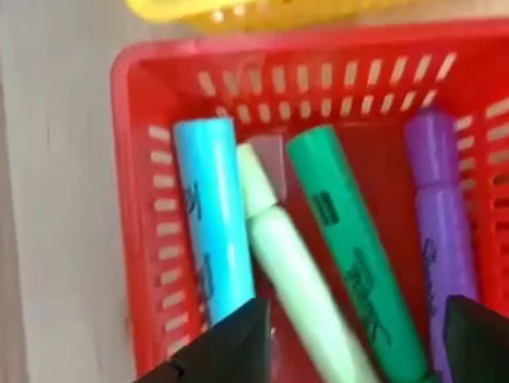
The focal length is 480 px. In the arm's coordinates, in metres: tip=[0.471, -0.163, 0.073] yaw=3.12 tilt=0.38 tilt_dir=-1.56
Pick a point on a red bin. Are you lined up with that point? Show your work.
Red bin: pixel (323, 39)
Where the gripper would land: (351, 288)
Gap right in the picture: about -0.009 m
Gap up in the picture: about 0.068 m
Picture right, in the arm's axes = (cos(yaw), sin(yaw)) = (cos(3.12), sin(3.12)) = (-1.000, 0.022)
Picture up, in the arm's axes = (-sin(yaw), cos(yaw)) = (-0.022, -1.000)
Move = gap right * picture right + gap up * picture up = -0.009 * (-1.000, 0.022) + 0.068 * (-0.022, -1.000) = (0.008, -0.068) m
Target = tip + move = (0.471, -0.163) + (0.008, -0.068) = (0.479, -0.231) m
Length of the move = sqrt(0.008^2 + (-0.068)^2) = 0.068 m
Lined up (within 0.02 m)? 0.068 >= 0.02, so no
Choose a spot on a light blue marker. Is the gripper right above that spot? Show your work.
Light blue marker: pixel (210, 219)
Where the gripper would land: (351, 288)
Gap right in the picture: about -0.044 m
Gap up in the picture: about 0.022 m
Picture right, in the arm's axes = (cos(yaw), sin(yaw)) = (cos(3.12), sin(3.12)) = (-1.000, 0.022)
Picture up, in the arm's axes = (-sin(yaw), cos(yaw)) = (-0.022, -1.000)
Move = gap right * picture right + gap up * picture up = -0.044 * (-1.000, 0.022) + 0.022 * (-0.022, -1.000) = (0.044, -0.023) m
Target = tip + move = (0.471, -0.163) + (0.044, -0.023) = (0.515, -0.186) m
Length of the move = sqrt(0.044^2 + (-0.023)^2) = 0.050 m
Lined up (within 0.02 m)? 0.050 >= 0.02, so no
